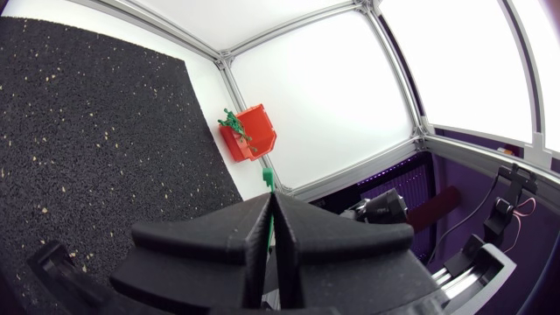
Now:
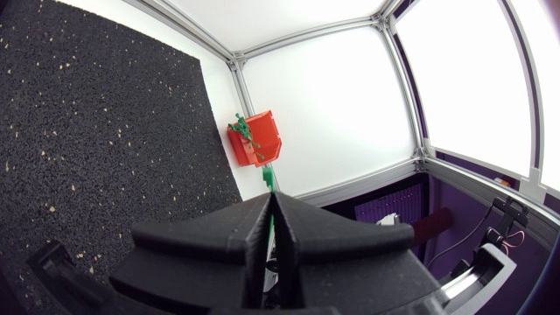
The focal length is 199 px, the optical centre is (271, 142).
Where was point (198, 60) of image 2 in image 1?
[183, 61]
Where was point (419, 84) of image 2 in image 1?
[410, 62]
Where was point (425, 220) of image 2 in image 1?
[432, 202]
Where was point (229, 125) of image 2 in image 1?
[219, 121]
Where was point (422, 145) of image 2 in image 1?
[420, 124]
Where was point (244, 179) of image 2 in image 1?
[241, 175]
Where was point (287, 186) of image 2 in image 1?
[287, 179]
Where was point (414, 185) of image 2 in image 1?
[418, 166]
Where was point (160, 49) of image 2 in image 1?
[142, 54]
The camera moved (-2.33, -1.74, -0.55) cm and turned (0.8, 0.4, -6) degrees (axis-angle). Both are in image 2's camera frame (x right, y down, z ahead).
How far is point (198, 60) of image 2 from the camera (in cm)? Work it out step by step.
Match in image 1: (183, 61)
Lens distortion: too large to triangulate
Estimated depth ≈ 49.4 cm
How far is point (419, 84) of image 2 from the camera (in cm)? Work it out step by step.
Match in image 1: (410, 62)
Lens distortion: too large to triangulate
Estimated depth ≈ 67.0 cm
